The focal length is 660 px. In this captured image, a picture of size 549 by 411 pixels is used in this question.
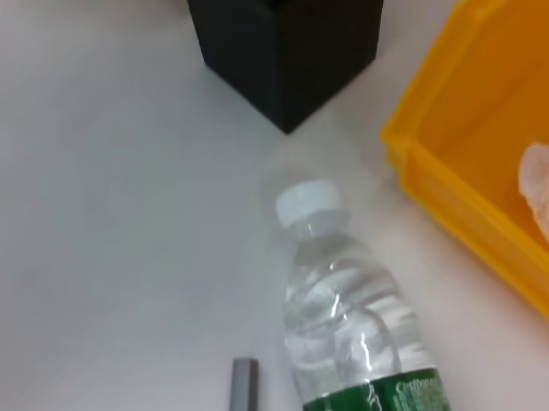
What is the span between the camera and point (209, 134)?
0.37m

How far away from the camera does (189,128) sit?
374mm

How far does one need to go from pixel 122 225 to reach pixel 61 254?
0.04 metres

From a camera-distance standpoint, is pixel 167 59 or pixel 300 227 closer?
pixel 300 227

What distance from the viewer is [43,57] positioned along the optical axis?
0.40 metres

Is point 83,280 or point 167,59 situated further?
point 167,59

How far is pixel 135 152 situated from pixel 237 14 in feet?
0.37

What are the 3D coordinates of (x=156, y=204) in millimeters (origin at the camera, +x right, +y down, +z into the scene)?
(-64, -1, 357)

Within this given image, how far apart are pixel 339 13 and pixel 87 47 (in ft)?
0.56

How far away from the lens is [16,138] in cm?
37.9

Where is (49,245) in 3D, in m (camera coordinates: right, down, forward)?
(-0.120, 0.022, 0.351)

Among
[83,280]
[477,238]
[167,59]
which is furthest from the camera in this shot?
[167,59]

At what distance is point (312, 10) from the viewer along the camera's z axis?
0.933 feet

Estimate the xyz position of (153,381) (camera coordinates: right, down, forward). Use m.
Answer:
(-0.059, 0.085, 0.321)

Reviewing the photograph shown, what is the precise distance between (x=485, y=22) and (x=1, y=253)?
263 millimetres

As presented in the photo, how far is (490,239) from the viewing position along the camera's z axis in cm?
29.4

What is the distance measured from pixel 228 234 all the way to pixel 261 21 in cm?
11.7

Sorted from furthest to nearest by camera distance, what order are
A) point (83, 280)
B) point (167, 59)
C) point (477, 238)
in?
1. point (167, 59)
2. point (83, 280)
3. point (477, 238)

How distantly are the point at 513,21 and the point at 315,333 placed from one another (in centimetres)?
15.4

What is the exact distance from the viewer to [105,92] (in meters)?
0.39

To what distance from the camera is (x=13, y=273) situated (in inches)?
13.66

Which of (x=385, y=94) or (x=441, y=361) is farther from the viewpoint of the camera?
(x=385, y=94)

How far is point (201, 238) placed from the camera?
347mm
